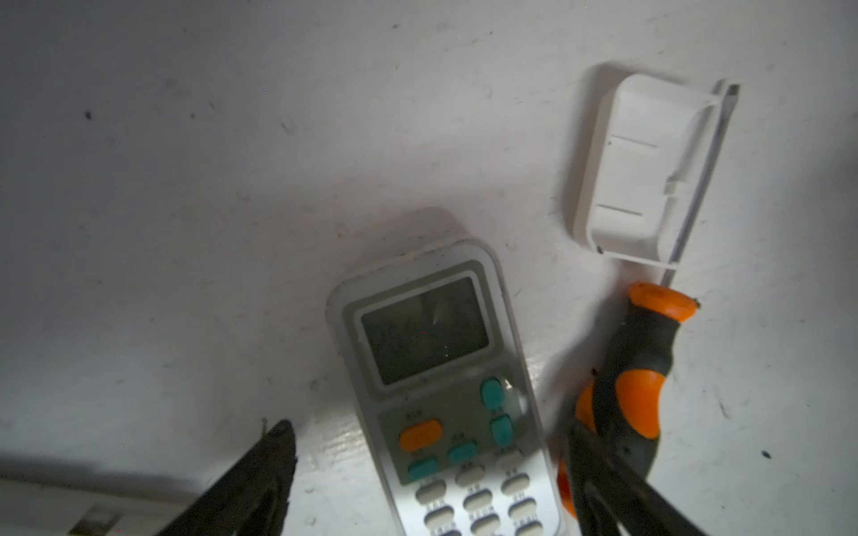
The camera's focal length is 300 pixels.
For the arm to point straight at the removed cover near [626, 172], its up/down shift in the gripper's own frame is 6.6 cm up.
For the arm to point straight at the screwdriver near [636, 371], its up/down shift in the gripper's own frame is 1.0 cm up.
For the arm to point straight at the remote near [441, 385], its up/down shift in the gripper's own frame is 1.1 cm up.
In the gripper's forward direction, the gap from the tips to the removed cover near [626, 172] measures 4.9 cm.
Measured against the claw, the screwdriver near [636, 371] lies right.
In this image, the removed cover near [626, 172] sits on the gripper's right.
Looking down the gripper's axis, the fingertips are behind the remote near [441, 385] by 0.8 cm.
